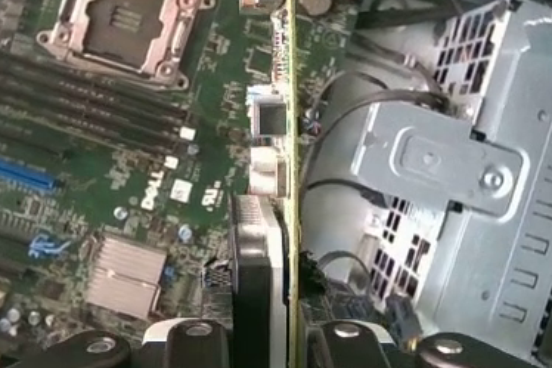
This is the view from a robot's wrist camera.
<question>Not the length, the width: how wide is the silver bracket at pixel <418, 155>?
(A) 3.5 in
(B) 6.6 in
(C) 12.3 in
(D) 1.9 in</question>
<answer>(D)</answer>
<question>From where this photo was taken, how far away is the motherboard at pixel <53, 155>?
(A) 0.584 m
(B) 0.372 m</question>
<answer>(B)</answer>
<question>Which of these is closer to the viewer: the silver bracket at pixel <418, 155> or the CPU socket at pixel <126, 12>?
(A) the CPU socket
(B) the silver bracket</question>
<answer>(B)</answer>
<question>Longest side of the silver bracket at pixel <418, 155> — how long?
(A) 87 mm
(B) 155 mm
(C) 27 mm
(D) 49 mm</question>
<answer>(A)</answer>
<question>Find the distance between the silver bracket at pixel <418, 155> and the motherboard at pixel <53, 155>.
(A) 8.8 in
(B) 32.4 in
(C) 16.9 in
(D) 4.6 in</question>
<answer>(A)</answer>
